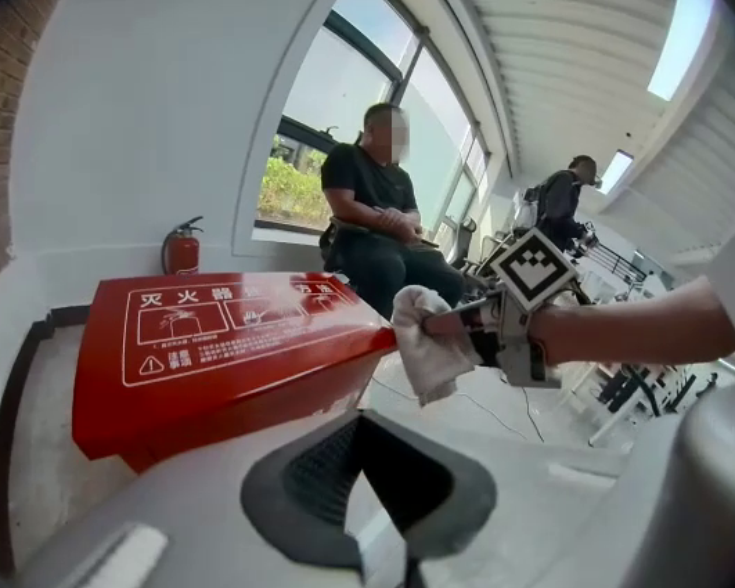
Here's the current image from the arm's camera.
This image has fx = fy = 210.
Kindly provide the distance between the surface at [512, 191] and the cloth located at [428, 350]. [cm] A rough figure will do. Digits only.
524
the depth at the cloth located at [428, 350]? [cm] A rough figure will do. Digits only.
28
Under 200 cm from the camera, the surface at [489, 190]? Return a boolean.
False
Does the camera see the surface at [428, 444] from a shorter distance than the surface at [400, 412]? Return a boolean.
True
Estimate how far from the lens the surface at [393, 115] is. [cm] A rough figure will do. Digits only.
81
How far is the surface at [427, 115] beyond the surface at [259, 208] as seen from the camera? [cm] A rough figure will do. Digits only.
55
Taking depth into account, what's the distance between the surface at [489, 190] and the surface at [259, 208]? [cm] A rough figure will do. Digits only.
379
